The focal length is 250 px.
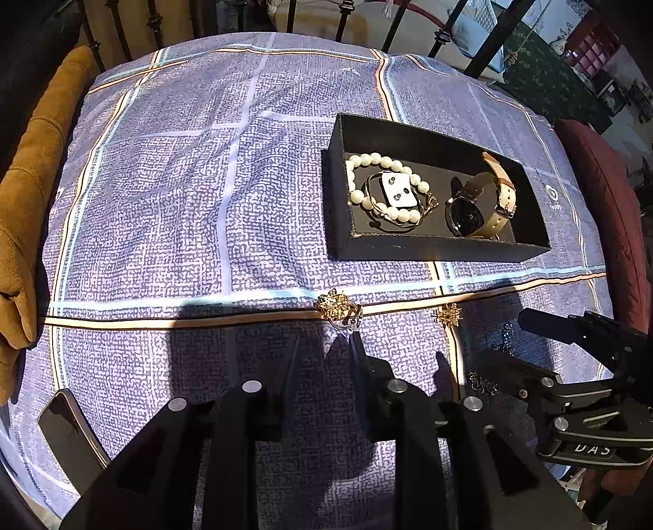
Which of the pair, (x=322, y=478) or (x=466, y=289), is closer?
(x=322, y=478)

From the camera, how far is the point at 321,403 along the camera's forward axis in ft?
0.437

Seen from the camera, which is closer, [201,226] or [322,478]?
[322,478]

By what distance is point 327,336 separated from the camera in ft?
0.479

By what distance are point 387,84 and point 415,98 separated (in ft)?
0.124

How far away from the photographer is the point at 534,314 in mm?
142

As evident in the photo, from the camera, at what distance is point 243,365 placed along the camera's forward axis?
0.432ft

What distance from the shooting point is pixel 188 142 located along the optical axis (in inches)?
6.55

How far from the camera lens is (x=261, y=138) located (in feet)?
0.578

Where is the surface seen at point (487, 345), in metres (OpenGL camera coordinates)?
(0.131, -0.058, -0.167)

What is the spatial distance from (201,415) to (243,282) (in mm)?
90

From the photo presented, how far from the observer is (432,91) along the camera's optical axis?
0.797 feet

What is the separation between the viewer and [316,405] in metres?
0.133

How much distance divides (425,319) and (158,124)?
0.934 ft

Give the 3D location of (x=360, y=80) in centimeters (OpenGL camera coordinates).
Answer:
(3.8, 21.2, -21.2)

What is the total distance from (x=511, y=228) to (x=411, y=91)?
0.201 metres

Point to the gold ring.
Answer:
(338, 310)

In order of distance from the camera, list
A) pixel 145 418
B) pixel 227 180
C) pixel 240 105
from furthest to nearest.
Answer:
pixel 240 105
pixel 227 180
pixel 145 418
